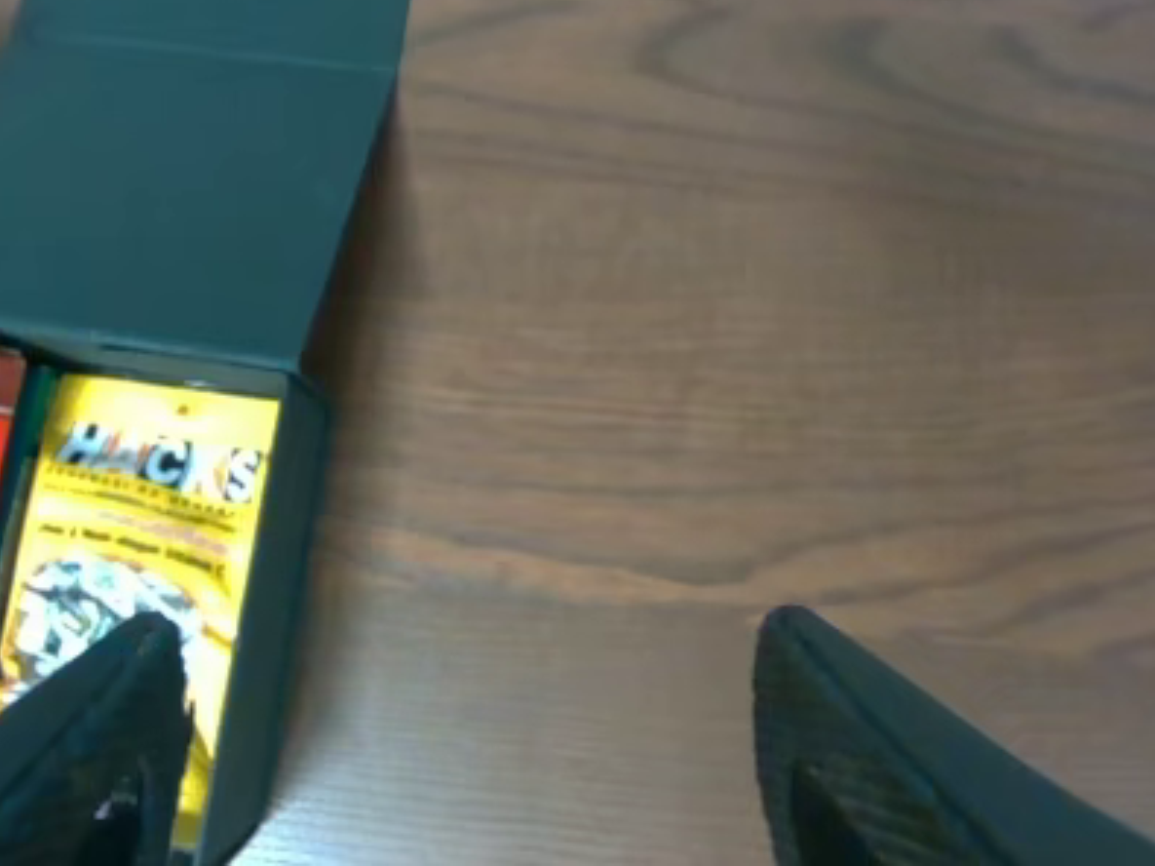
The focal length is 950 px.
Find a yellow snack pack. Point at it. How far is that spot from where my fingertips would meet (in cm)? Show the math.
Where the fingertips would meet: pixel (454, 683), depth ≈ 9.5 cm
Yellow snack pack: pixel (135, 542), depth ≈ 36.4 cm
Ahead = object depth − fingertip depth = 36.4 − 9.5 = 26.9 cm
Right of the fingertips ≈ -12.3 cm
Down from the fingertips ≈ 4.5 cm
Total distance = √(ahead² + right² + down²) = √(26.9² + (-12.3)² + 4.5²) = 29.9 cm
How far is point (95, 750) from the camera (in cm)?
7.3
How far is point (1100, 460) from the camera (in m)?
0.40
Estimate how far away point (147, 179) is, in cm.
41.1
